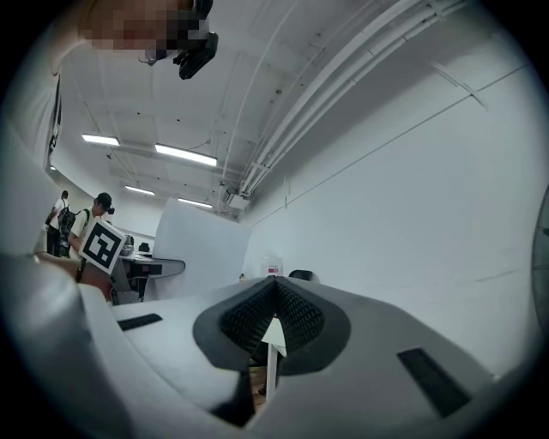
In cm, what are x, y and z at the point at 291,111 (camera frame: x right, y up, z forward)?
(16.8, 117.0, 120.3)

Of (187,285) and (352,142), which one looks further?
(352,142)

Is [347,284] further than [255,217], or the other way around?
[255,217]

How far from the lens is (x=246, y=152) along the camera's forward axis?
3.099m

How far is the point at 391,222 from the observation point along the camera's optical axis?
2.415 feet

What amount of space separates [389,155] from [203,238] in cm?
129.4

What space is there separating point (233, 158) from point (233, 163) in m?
0.207

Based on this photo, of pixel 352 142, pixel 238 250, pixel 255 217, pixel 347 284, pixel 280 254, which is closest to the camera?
pixel 238 250

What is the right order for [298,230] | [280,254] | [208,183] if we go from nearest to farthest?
[298,230] < [280,254] < [208,183]

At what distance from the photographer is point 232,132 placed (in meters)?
2.542

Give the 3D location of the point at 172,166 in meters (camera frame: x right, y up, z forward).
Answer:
(-3.385, 1.635, 3.455)

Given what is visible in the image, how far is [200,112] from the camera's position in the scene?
2.021 meters

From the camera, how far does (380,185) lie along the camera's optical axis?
84.6 cm

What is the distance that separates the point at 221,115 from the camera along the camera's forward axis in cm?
213.5

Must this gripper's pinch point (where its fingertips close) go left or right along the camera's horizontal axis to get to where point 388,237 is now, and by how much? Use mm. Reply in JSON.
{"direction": "right", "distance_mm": 796}

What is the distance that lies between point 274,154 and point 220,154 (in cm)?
207.4

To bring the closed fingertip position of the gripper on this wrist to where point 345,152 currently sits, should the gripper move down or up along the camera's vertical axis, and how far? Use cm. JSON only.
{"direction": "up", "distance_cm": 75.0}

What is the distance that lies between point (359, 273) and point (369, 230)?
1.142ft

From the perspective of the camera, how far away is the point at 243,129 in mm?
2496

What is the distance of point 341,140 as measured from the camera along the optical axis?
1290 millimetres

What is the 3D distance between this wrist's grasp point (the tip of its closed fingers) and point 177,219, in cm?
26.8

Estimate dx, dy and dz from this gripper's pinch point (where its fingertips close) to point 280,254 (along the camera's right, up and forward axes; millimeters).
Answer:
(87, -565, 1970)

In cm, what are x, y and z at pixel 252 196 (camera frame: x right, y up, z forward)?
(-83.9, 71.0, 458.6)

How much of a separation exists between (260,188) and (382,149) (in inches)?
132.53

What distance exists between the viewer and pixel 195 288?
9.89 inches

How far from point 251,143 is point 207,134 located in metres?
1.092
